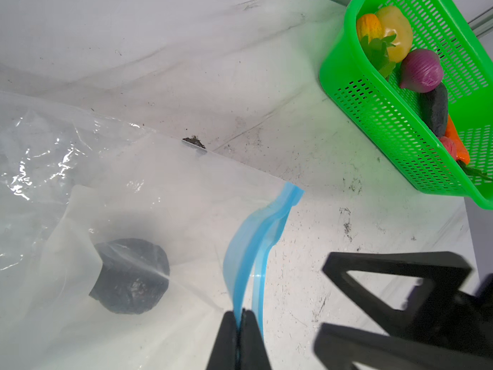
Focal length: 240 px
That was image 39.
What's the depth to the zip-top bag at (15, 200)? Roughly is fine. about 207 mm
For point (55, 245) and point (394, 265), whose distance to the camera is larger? point (55, 245)
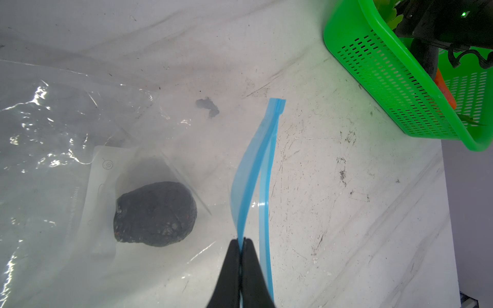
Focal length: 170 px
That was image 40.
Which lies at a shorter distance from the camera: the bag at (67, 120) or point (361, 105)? the bag at (67, 120)
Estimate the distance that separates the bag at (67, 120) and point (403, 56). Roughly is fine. about 403 mm
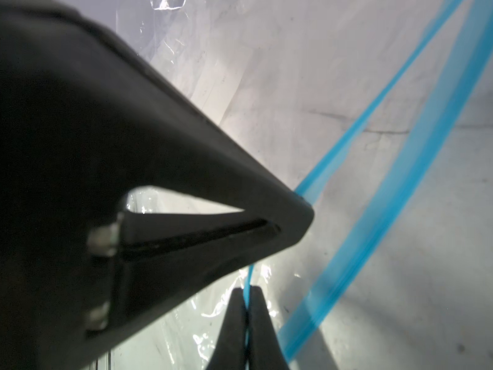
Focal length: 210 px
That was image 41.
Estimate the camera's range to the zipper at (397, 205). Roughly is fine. about 86 mm
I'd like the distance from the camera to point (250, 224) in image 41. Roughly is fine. about 73 mm
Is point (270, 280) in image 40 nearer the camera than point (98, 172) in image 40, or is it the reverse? point (98, 172) in image 40
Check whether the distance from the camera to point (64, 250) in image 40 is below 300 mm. yes
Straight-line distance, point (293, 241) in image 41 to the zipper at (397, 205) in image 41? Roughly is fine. about 47 mm
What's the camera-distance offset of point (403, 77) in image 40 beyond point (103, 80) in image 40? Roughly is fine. about 72 mm
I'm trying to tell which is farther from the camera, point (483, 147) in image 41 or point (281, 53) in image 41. point (281, 53) in image 41
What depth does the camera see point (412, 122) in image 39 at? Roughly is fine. about 325 mm
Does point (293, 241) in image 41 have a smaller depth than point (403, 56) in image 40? yes
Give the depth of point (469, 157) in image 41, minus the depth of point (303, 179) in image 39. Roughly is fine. -272 mm
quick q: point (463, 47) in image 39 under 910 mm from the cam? yes
